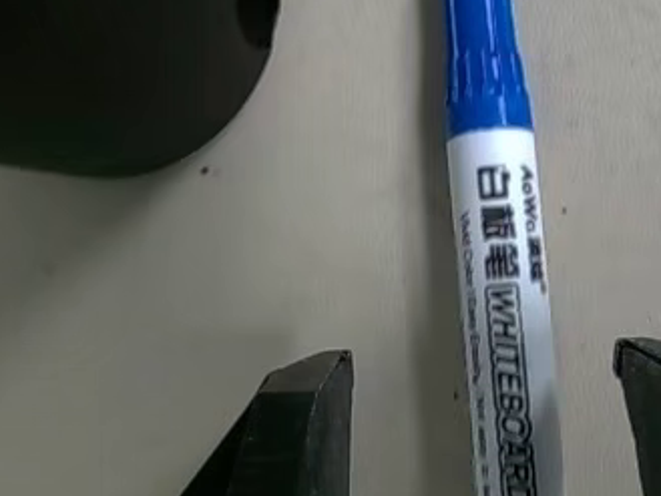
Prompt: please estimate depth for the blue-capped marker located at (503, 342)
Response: 11.8 centimeters.

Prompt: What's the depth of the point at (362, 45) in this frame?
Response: 14.1 centimeters.

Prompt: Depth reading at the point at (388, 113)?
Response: 13.8 centimeters.

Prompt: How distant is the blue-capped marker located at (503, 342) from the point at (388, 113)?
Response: 4.6 centimeters.

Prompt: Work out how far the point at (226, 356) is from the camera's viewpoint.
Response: 13.9 centimeters.

